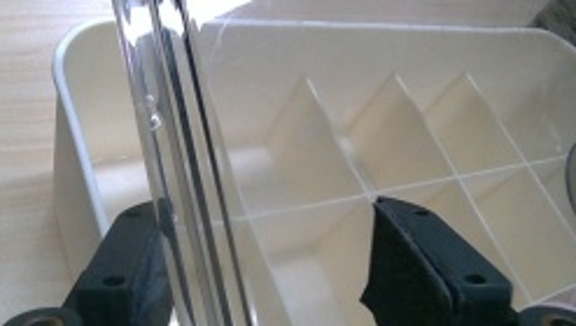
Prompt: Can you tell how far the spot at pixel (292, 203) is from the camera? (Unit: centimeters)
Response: 24.7 centimeters.

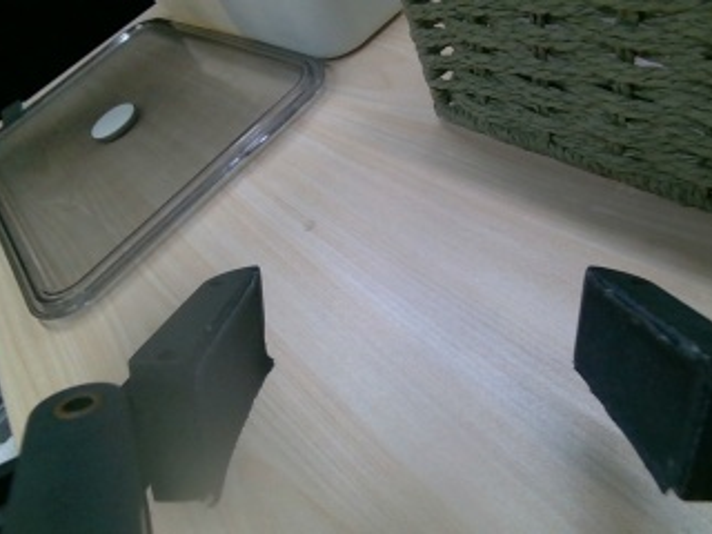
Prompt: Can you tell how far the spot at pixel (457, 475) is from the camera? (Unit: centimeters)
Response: 13.3 centimeters.

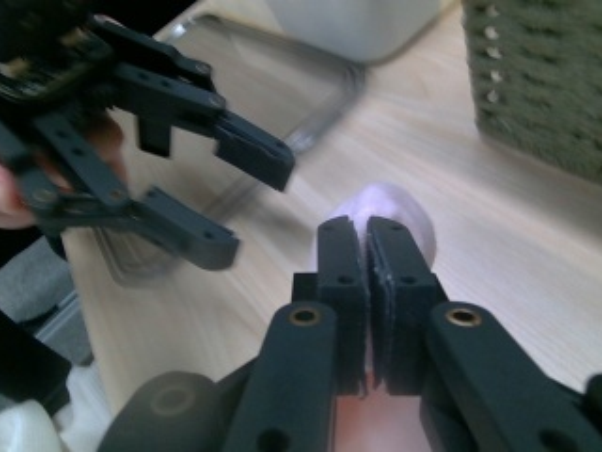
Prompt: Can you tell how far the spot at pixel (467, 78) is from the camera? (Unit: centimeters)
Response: 22.6 centimeters.

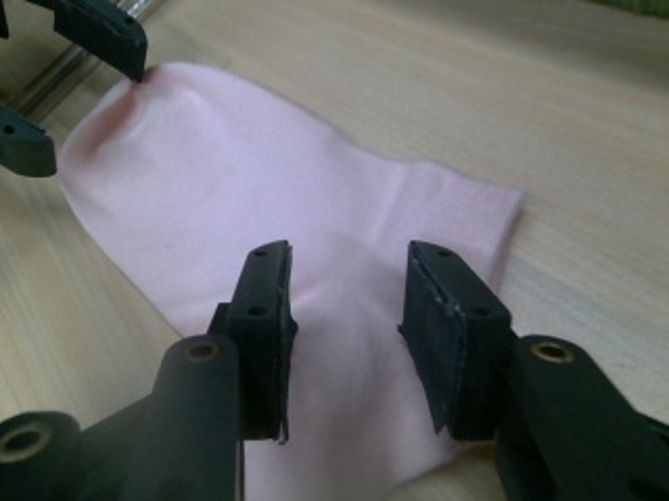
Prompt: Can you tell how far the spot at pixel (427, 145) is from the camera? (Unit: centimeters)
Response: 13.7 centimeters.

